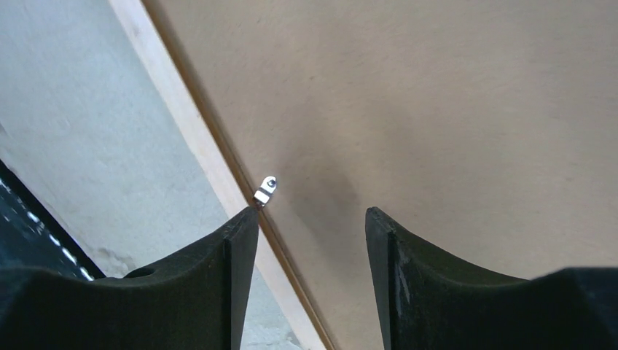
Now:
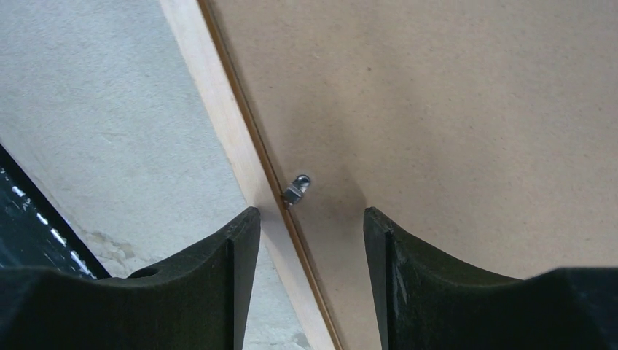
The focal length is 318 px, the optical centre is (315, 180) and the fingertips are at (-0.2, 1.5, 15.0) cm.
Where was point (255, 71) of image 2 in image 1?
[218, 90]
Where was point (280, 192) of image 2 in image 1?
[252, 195]
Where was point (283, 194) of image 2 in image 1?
[255, 196]
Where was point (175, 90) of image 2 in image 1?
[155, 115]
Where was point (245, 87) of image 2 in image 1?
[210, 104]
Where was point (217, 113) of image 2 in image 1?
[188, 130]
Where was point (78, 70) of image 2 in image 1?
[75, 106]
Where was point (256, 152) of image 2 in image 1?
[224, 160]
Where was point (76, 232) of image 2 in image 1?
[85, 251]
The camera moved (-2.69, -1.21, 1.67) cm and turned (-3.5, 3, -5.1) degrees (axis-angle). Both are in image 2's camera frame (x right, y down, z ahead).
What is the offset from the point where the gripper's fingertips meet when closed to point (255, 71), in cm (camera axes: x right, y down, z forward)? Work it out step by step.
Same point in image 1: (218, 90)
Lens distortion: small
Corrected for the turn = (218, 90) rotated by (3.5, -3, 5.1) degrees = (207, 57)
Disparity in x = 207 - 255 = -48 px
Pixels from centre = 207 - 315 = -108 px
Depth = (focal length * move right - pixels from centre * move ahead) / disparity = (318 * (-2.69) - (-108) * 1.67) / (-48) = (-855.42 - (-180.36)) / (-48) = -675.06 / (-48) = 14.1 cm
Right of the camera = (x - centre x) * depth / focal length = (255 - 315) * 14.1 / 318 = -2.7 cm
Down from the camera = (y - centre y) * depth / focal length = (71 - 180) * 14.1 / 318 = -4.8 cm
From the fingertips = (right, down, depth) - fingertips = (-2.7, -4.8, 14.1) - (-0.2, 1.5, 15.0) = (-2.5, -6.3, -0.9) cm
If I closed now, would that point be between the fingertips? no
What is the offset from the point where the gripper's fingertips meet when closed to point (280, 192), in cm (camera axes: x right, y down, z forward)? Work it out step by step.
Same point in image 1: (252, 195)
Lens distortion: small
Corrected for the turn = (252, 195) rotated by (3.5, -3, 5.1) degrees = (234, 169)
Disparity in x = 234 - 280 = -46 px
Pixels from centre = 234 - 315 = -81 px
Depth = (focal length * move right - pixels from centre * move ahead) / disparity = (318 * (-2.69) - (-81) * 1.67) / (-46) = (-855.42 - (-135.27)) / (-46) = -720.15 / (-46) = 15.7 cm
Right of the camera = (x - centre x) * depth / focal length = (280 - 315) * 15.7 / 318 = -1.7 cm
Down from the camera = (y - centre y) * depth / focal length = (192 - 180) * 15.7 / 318 = 0.6 cm
From the fingertips = (right, down, depth) - fingertips = (-1.7, 0.6, 15.7) - (-0.2, 1.5, 15.0) = (-1.5, -0.9, 0.7) cm
If I closed now, would that point be between the fingertips? maybe
